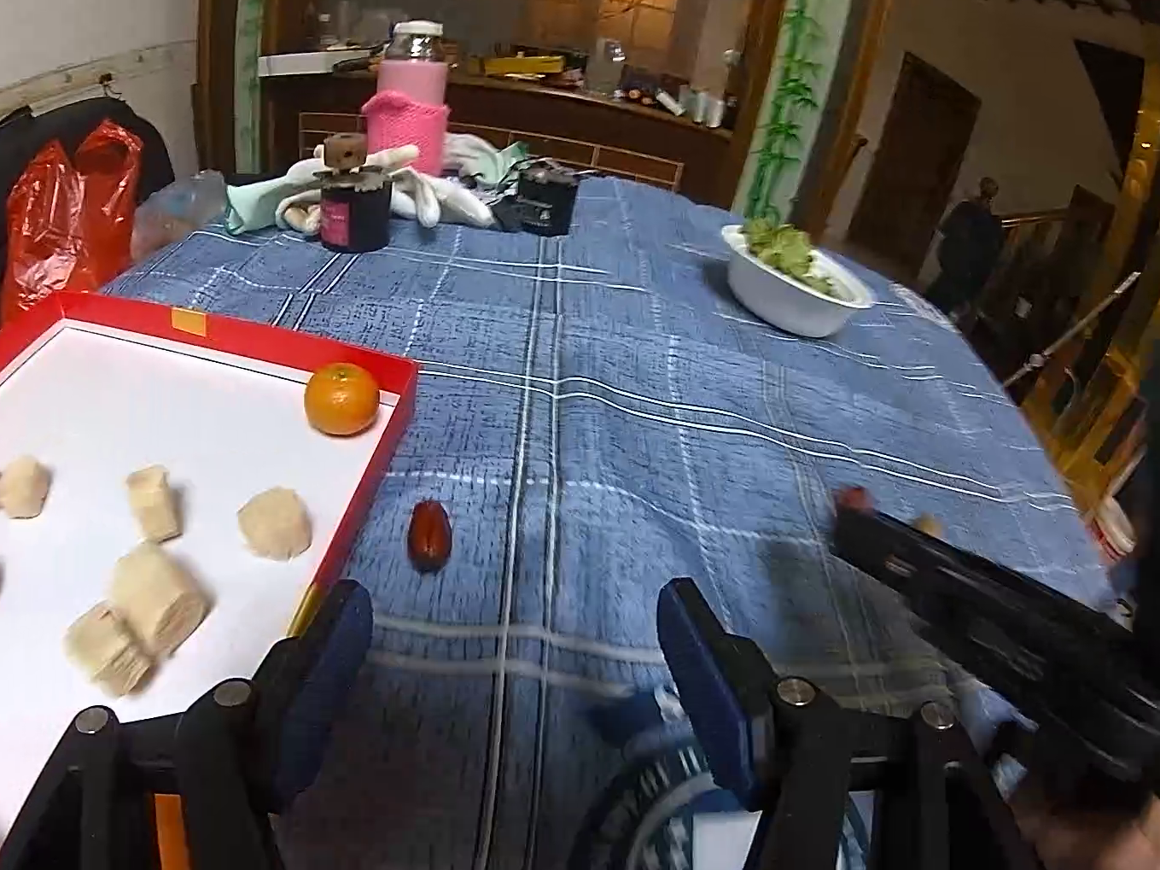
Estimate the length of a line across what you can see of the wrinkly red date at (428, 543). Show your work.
Physical span ~ 2.7 cm
Endpoints: (428, 499), (428, 572)
Apparent span = 572 - 499 = 73 px
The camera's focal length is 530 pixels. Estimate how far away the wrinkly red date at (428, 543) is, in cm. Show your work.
Distance = focal length * physical span / apparent span = 530 * 2.7 / 73 = 19.6 cm
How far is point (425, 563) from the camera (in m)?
0.185
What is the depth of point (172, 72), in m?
1.074
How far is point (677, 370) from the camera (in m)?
0.310
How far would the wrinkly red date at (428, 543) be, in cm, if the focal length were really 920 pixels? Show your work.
Distance = focal length * physical span / apparent span = 920 * 2.7 / 73 = 34.0 cm
